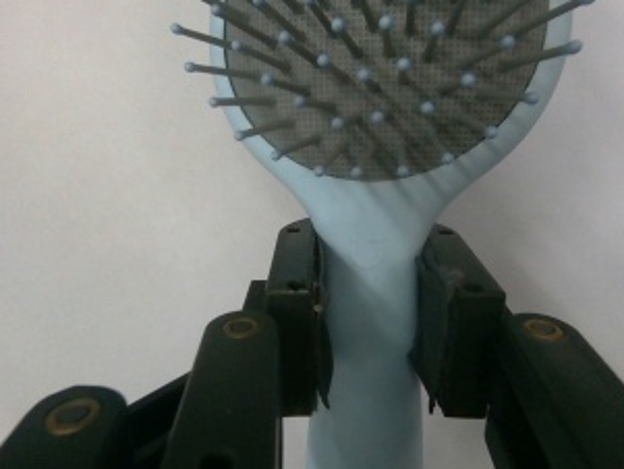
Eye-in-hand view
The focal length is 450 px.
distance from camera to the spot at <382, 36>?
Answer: 69 mm
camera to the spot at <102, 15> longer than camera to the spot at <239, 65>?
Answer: yes
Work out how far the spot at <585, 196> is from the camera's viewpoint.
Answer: 159 mm
